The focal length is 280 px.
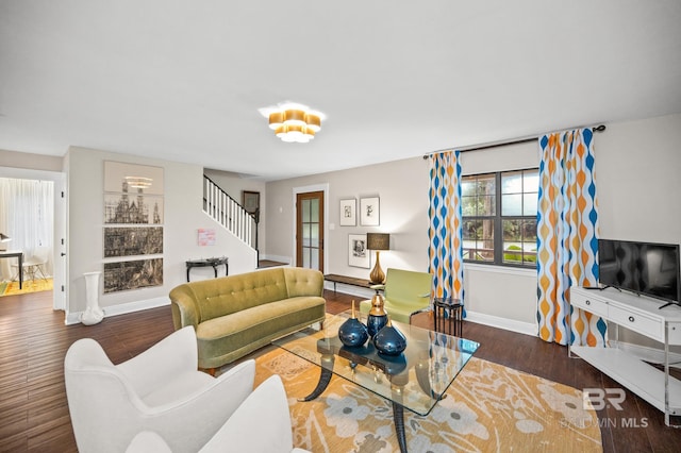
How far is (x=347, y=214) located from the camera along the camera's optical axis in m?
5.80

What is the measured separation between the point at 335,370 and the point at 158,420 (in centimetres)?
110

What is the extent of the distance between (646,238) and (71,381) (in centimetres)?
483

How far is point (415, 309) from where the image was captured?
138 inches

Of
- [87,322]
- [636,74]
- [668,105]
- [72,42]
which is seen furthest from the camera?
[87,322]

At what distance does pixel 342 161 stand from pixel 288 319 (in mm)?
2919

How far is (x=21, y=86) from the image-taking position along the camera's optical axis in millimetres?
2312

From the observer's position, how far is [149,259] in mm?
4844

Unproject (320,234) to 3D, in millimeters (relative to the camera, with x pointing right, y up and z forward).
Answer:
(-446, -181, 6422)

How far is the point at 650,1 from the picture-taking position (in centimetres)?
145

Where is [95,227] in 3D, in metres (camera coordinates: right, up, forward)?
(-3.77, -0.01, 4.36)

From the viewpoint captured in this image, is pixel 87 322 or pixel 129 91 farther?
pixel 87 322

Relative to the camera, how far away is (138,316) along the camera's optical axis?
14.5 feet

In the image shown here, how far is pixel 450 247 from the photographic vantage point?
428 centimetres

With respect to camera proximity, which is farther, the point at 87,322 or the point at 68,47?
the point at 87,322

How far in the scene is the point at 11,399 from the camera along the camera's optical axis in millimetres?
2365

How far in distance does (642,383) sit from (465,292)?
2.03 m

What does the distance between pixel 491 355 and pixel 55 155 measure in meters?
7.05

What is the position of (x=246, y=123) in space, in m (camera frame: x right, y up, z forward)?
(-1.06, 1.16, 3.20)

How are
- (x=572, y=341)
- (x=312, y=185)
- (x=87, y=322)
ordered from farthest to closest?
(x=312, y=185)
(x=87, y=322)
(x=572, y=341)

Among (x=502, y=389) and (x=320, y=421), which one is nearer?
(x=320, y=421)

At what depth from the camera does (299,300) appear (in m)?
3.72

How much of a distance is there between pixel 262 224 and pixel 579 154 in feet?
22.0
